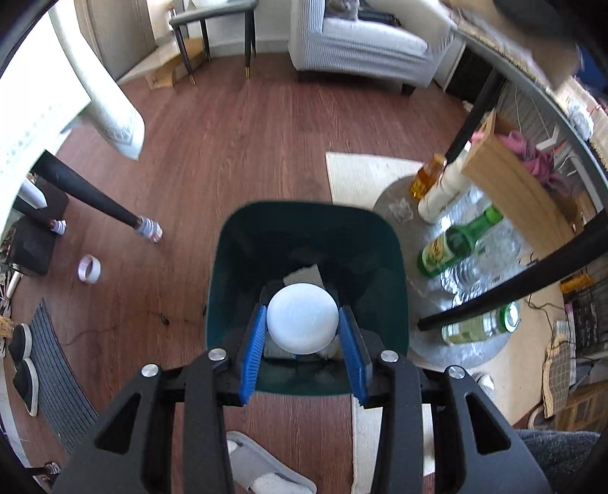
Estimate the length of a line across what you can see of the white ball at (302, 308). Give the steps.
Actual size ≈ 3.9 cm
Opposite edges: (302, 282), (302, 355)
Apparent size = 355 − 282 = 73 px
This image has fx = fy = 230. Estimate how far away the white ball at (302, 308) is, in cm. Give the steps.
Depth = focal length × actual size ÷ apparent size = 230 × 3.9 ÷ 73 = 12.3 cm
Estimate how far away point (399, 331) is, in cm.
24.6
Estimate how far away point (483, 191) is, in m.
0.231
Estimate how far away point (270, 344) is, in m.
0.451
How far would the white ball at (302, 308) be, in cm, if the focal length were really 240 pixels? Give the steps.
Depth = focal length × actual size ÷ apparent size = 240 × 3.9 ÷ 73 = 12.8 cm
